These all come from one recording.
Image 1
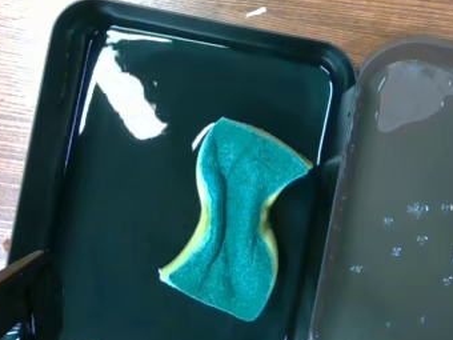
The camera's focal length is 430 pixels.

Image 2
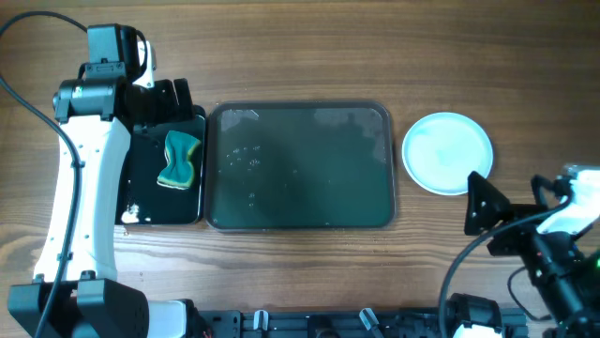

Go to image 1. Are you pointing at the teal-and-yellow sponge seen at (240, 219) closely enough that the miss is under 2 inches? no
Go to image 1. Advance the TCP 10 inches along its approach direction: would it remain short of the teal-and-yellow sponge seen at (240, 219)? no
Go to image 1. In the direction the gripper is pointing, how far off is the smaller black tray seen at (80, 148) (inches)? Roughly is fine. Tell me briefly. Roughly 7 inches.
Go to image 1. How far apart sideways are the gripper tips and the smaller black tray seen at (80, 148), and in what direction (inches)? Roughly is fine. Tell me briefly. Something like 5 inches to the left.
